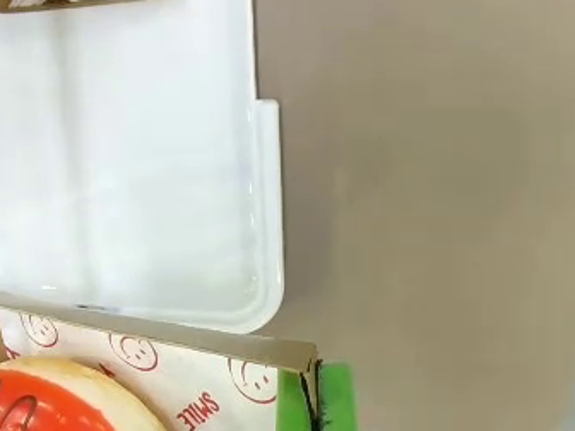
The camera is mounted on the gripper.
**Along the viewing direction, how far away is the box seen at (213, 380)?
A. 0.153 m
B. 0.040 m
C. 0.078 m**
A

**The box seen at (213, 380) and the surface at (495, 137): distance?
A. 1.092 m
B. 0.331 m
C. 0.601 m**
B

**From this vantage point, how far off is the surface at (567, 141)?
A. 0.417 m
B. 0.810 m
C. 0.111 m
D. 0.215 m**
A

**Please report the distance between the lens and the surface at (298, 257).
A. 0.271 m
B. 0.157 m
C. 0.468 m
D. 0.807 m**
C

**what depth is the surface at (495, 137) at
A. 0.124 m
B. 0.067 m
C. 0.422 m
D. 0.228 m**
C

**Depth reading at the surface at (493, 383)?
A. 0.490 m
B. 0.296 m
C. 0.810 m
D. 0.179 m**
A

